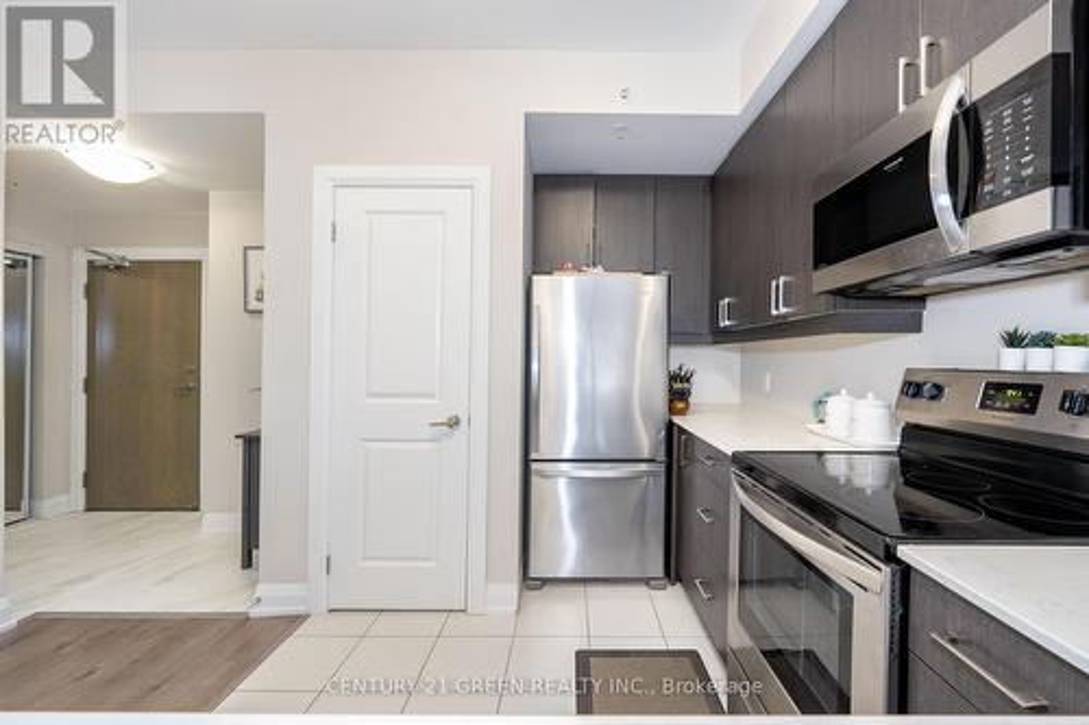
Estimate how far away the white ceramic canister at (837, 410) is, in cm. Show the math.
Edges: (844, 389), (839, 437)
Real span ~ 18.0 cm
Span in pixels = sqrt((844 - 839)**2 + (437 - 389)**2) = 48 px
Focal length ~ 560 px
Distance = focal length * real span / span in pixels = 560 * 18.0 / 48 = 210.0 cm
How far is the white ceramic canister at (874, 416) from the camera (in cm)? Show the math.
Edges: (871, 393), (871, 446)
Real span ~ 18.3 cm
Span in pixels = 446 - 393 = 53 px
Distance = focal length * real span / span in pixels = 560 * 18.3 / 53 = 193.4 cm
